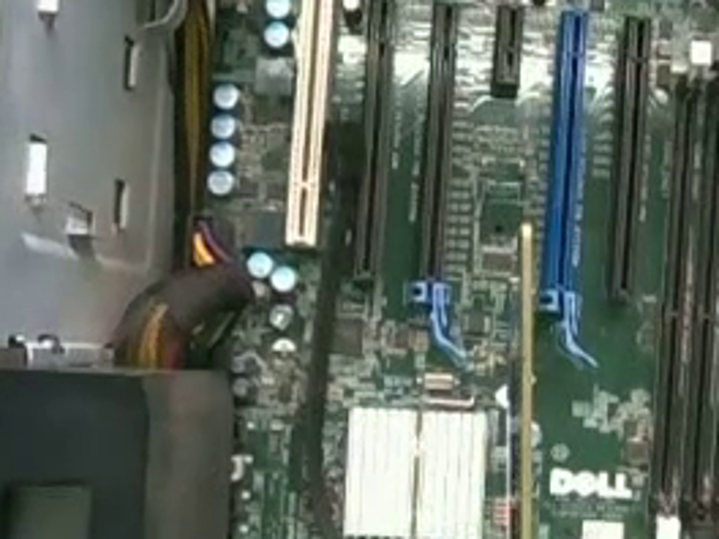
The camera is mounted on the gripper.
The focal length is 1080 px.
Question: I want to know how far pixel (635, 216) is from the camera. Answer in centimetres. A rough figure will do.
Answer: 34cm

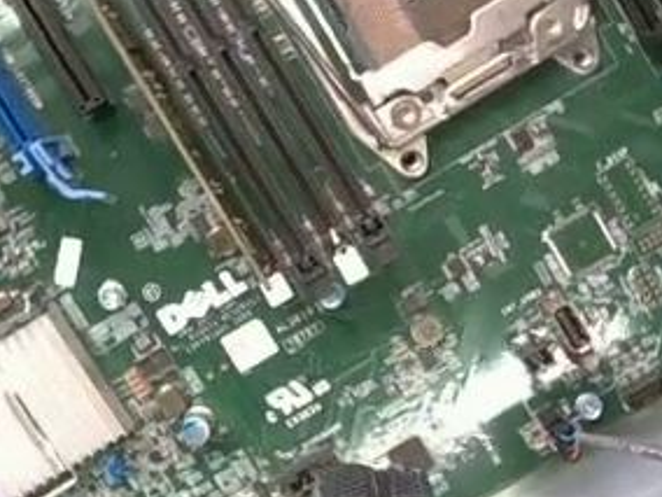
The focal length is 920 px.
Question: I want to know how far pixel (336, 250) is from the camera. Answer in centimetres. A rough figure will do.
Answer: 25cm

